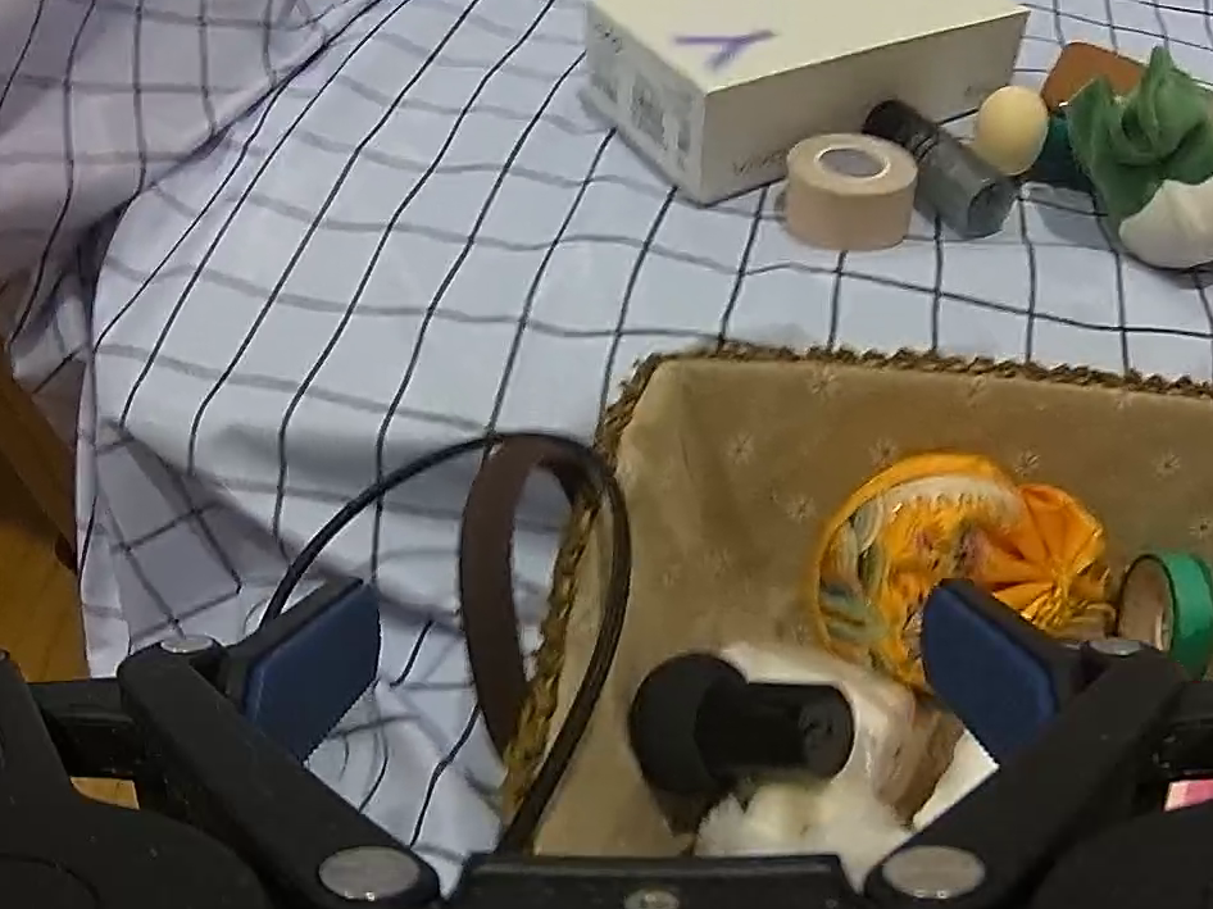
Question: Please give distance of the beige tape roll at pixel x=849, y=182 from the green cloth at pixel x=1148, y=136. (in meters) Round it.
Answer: 0.11

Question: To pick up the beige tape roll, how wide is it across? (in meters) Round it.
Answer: 0.05

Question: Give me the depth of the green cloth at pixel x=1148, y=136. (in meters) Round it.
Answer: 0.30

